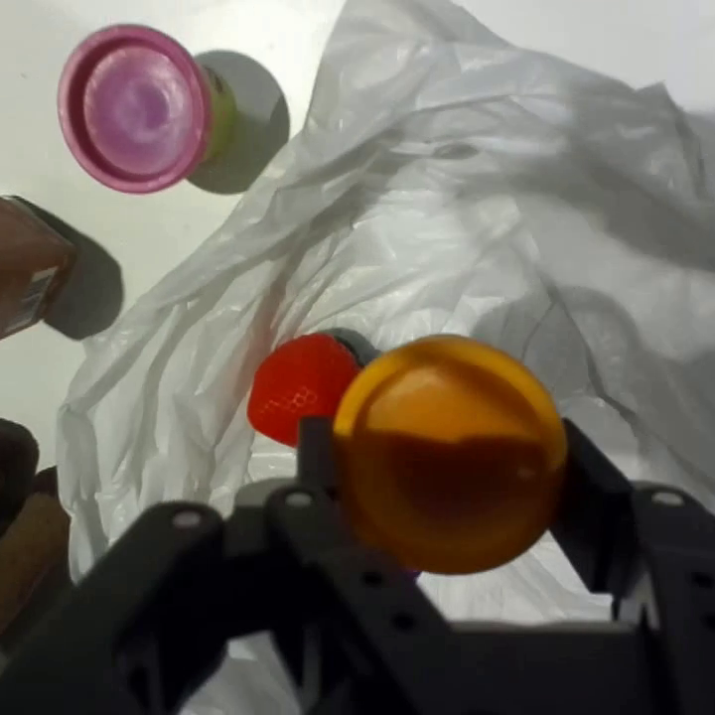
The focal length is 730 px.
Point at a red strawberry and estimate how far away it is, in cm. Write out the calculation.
Pixel: (304, 375)
Edges: (271, 437), (327, 334)
Size in pixels = √((327 - 271)² + (437 - 334)²) = 117 px
Real size ≈ 4.4 cm
Depth = focal length · real size / size in pixels = 730 · 4.4 / 117 = 27.5 cm
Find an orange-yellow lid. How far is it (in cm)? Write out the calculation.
Pixel: (449, 435)
Edges: (442, 335), (460, 572)
Size in pixels = √((460 - 442)² + (572 - 335)²) = 238 px
Real size ≈ 4.9 cm
Depth = focal length · real size / size in pixels = 730 · 4.9 / 238 = 15.0 cm
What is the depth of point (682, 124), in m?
0.187
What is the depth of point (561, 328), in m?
0.273
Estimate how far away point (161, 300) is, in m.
0.258
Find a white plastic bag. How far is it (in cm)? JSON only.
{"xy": [498, 200], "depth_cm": 26.3}
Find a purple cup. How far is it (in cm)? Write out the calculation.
Pixel: (136, 102)
Edges: (59, 109), (213, 109)
Size in pixels = 213 - 59 = 154 px
Real size ≈ 5.0 cm
Depth = focal length · real size / size in pixels = 730 · 5.0 / 154 = 23.7 cm
